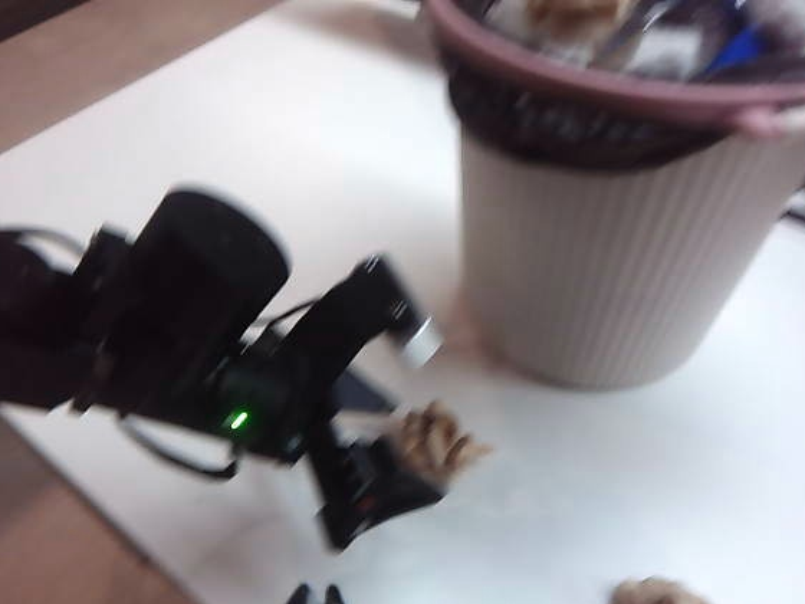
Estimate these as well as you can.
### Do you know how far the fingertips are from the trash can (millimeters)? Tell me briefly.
roughly 282 mm

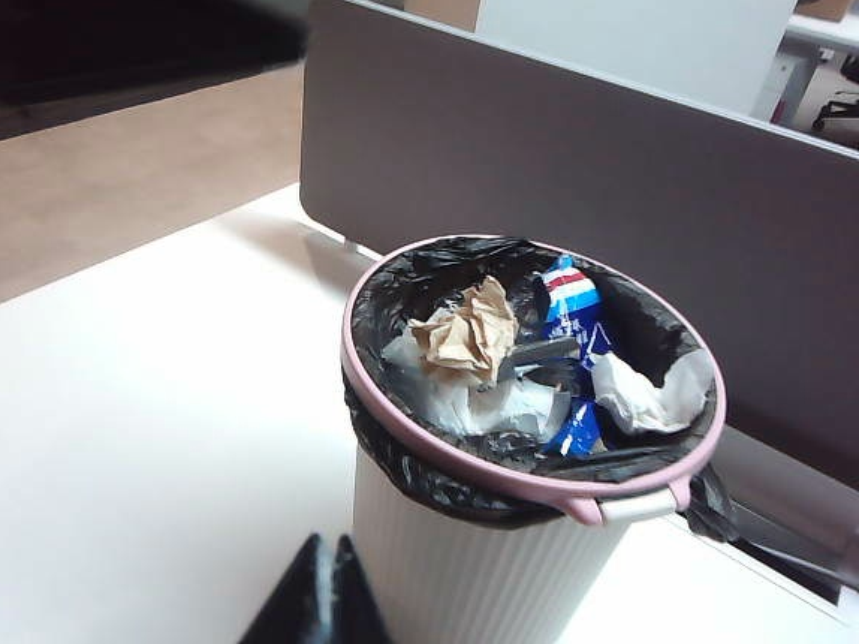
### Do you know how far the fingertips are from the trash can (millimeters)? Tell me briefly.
roughly 332 mm

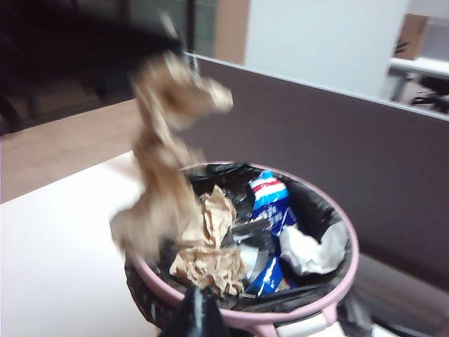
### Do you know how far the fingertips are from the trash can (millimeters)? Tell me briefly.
roughly 206 mm

